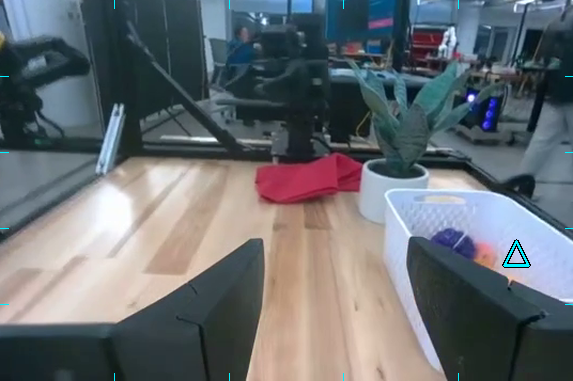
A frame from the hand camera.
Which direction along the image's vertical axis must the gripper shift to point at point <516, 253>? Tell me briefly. Down, in the image.
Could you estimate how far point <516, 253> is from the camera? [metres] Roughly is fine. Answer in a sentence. Point <516, 253> sits about 0.37 metres away.
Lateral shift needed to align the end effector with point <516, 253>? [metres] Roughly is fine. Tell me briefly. 0.22 metres right to line up with point <516, 253>.
